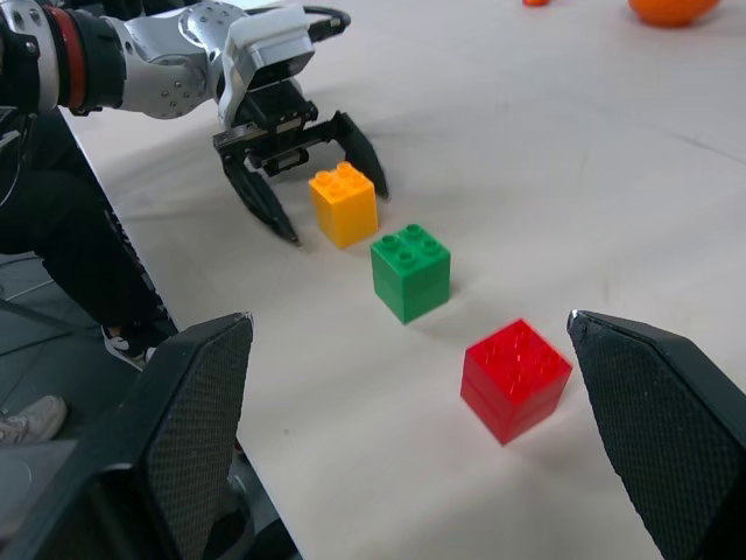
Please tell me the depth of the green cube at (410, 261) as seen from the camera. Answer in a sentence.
Seen from the camera, the green cube at (410, 261) lies at a depth of 22.4 centimetres.
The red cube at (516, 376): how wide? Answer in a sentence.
The real-world width of the red cube at (516, 376) is close to 4.2 centimetres.
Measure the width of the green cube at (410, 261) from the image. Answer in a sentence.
To grasp the green cube at (410, 261), the gripper must open about 4.6 centimetres.
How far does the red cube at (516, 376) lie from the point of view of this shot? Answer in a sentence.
The depth of the red cube at (516, 376) is 17.5 centimetres.
